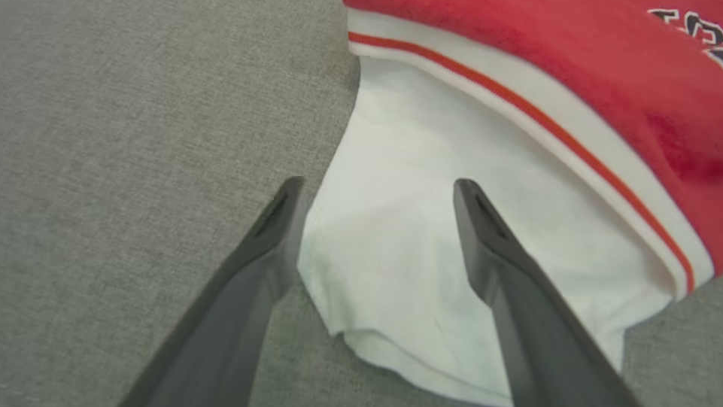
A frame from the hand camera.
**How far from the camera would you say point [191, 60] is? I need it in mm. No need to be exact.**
around 162mm

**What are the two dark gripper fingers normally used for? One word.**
Grasping

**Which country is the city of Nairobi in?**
Nairobi is in Kenya.

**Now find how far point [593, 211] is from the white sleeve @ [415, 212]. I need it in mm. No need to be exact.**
around 60mm

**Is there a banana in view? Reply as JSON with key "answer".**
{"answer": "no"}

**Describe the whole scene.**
A red and white piece of fabric, with a red stripe along its white trim and part of some dark lettering at the upper right, lies on a grey textured surface. Two dark gripper fingers reach in from the bottom of the view, over the white part of the fabric.

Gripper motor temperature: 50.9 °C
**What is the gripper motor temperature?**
The gripper motor temperature is 50.9 °C.

